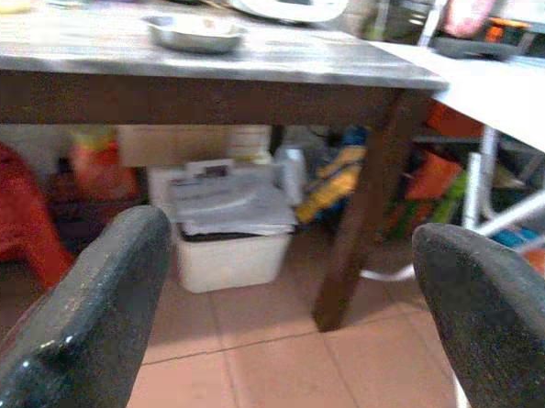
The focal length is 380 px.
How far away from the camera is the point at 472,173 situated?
87.8cm

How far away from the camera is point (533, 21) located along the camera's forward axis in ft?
3.445

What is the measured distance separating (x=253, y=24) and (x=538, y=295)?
885 mm

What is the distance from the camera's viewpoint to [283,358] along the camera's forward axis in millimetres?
967

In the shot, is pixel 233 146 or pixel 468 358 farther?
pixel 233 146

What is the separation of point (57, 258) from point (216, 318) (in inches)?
17.53

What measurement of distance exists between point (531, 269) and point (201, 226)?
92.5 centimetres

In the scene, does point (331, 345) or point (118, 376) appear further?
point (331, 345)

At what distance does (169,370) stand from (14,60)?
744mm

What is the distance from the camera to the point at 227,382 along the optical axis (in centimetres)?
89.7

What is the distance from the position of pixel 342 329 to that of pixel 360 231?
0.371m

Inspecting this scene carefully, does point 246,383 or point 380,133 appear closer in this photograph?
point 380,133

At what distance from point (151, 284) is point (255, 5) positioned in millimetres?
892

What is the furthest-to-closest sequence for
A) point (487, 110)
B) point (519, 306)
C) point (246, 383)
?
point (246, 383) → point (487, 110) → point (519, 306)

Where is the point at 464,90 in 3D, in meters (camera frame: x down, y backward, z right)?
(-0.192, -0.632, 0.325)

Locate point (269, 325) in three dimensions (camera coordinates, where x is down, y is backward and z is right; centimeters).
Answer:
(34.0, -104.4, -0.9)

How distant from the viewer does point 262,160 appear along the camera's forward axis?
1.228m

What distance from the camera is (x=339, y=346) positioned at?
3.329ft

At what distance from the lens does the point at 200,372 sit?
0.909m

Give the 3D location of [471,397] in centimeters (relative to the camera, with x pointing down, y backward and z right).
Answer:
(4.0, -7.6, 4.1)

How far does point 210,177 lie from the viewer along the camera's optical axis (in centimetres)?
110.5

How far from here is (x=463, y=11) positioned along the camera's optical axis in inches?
34.85

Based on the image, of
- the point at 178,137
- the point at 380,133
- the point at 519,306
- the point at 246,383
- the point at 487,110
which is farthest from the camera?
the point at 178,137
